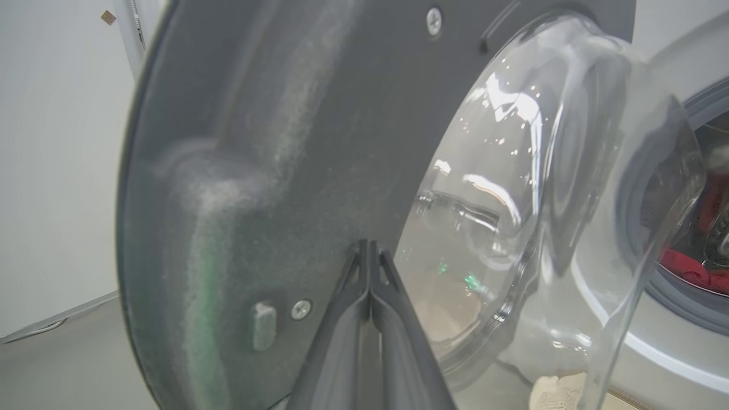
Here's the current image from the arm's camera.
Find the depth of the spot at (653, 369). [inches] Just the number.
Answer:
14
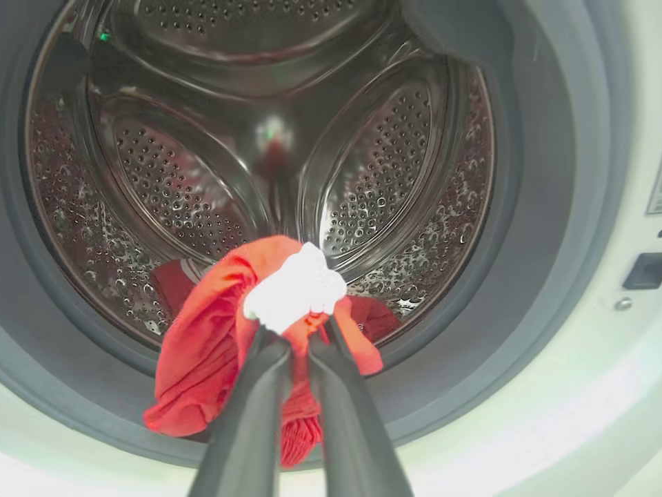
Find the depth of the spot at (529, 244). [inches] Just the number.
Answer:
7
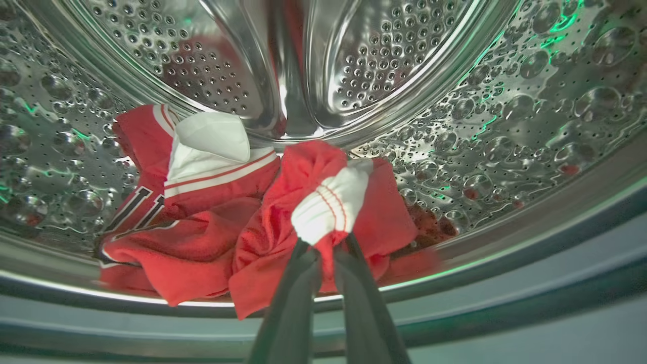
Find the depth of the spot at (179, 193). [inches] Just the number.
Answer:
10
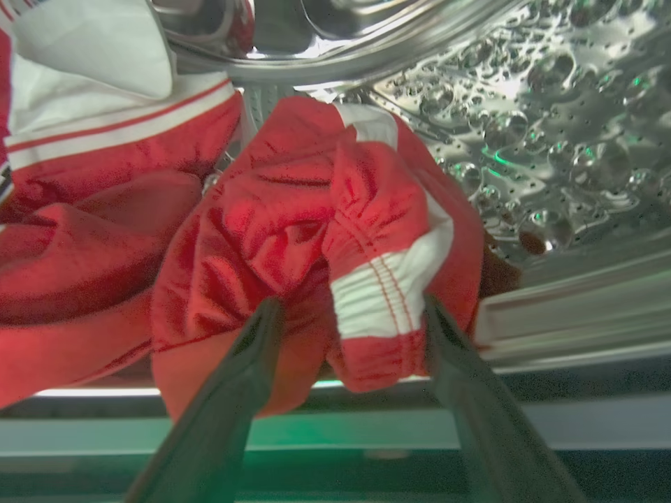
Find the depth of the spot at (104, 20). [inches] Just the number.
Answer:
8
